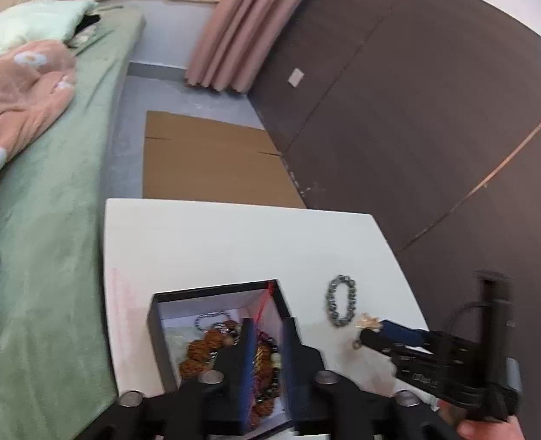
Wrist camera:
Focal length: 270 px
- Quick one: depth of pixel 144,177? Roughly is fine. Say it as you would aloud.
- thirty-five inches
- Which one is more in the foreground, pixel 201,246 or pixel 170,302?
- pixel 170,302
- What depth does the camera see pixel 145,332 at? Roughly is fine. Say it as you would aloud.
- seven inches
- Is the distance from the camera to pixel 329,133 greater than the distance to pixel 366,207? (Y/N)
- Y
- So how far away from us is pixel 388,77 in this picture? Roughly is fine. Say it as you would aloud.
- thirty-two inches
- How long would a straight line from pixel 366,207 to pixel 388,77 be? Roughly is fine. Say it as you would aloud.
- twenty inches
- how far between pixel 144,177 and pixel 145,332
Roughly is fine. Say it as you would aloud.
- thirty-two inches
